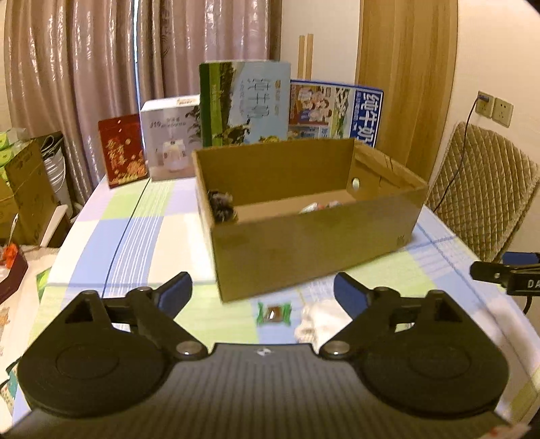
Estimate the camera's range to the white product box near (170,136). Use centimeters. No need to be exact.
52 centimeters
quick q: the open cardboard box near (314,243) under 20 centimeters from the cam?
no
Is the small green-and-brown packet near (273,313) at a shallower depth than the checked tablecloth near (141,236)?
yes
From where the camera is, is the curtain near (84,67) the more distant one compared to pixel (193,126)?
yes
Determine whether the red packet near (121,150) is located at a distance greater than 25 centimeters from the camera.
yes
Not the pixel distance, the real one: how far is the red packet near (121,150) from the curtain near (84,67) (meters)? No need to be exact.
1.09 meters
